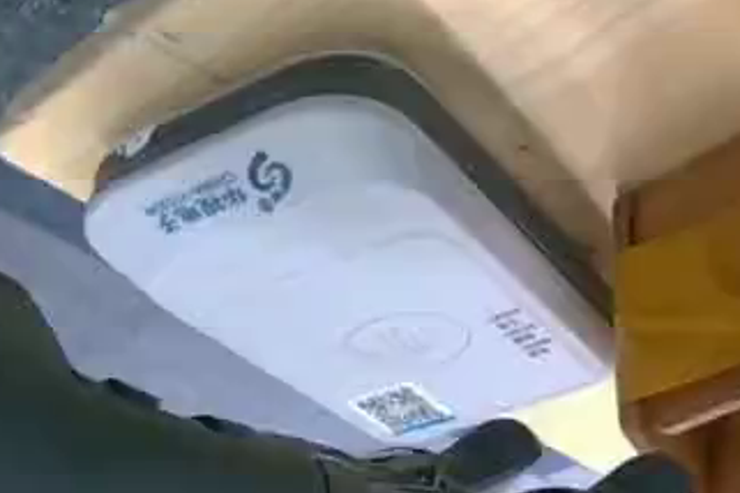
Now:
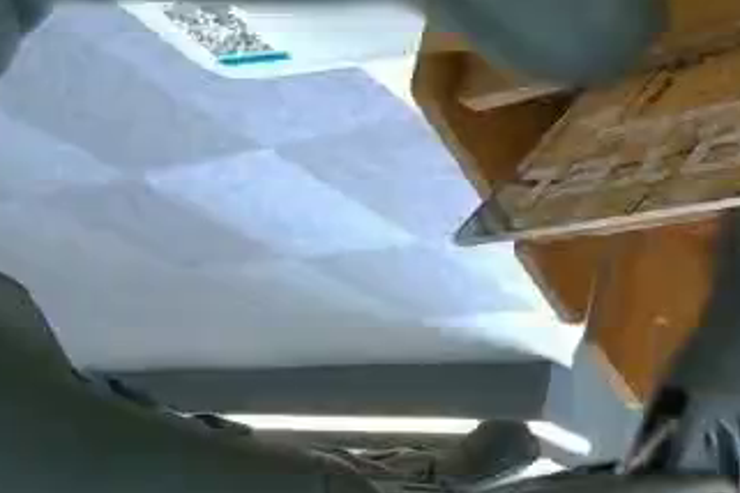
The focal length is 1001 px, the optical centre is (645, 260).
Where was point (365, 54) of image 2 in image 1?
[521, 401]
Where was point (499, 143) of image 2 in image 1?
[699, 459]
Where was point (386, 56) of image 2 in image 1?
[538, 399]
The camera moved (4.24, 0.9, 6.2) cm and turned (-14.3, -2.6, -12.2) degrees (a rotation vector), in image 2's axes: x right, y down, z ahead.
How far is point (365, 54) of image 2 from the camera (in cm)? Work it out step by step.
Match in image 1: (521, 401)
Lens distortion: small
With the camera's turn undone = (521, 401) rotated by (14.3, 2.6, 12.2) degrees = (567, 127)
Parallax in x = 567 - 365 = 202 px
Pixels from centre = 567 - 645 = -78 px
Depth = (focal length * move right - pixels from centre * move ahead) / parallax = (1001 * 4.24 - (-78) * 6.2) / 202 = (4244.24 - (-483.6)) / 202 = 4727.84 / 202 = 23.4 cm
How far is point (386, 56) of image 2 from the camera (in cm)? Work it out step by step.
Match in image 1: (538, 399)
Lens distortion: small
With the camera's turn undone = (538, 399) rotated by (14.3, 2.6, 12.2) degrees = (583, 129)
Parallax in x = 583 - 386 = 197 px
Pixels from centre = 583 - 645 = -62 px
Depth = (focal length * move right - pixels from centre * move ahead) / parallax = (1001 * 4.24 - (-62) * 6.2) / 197 = (4244.24 - (-384.4)) / 197 = 4628.64 / 197 = 23.5 cm
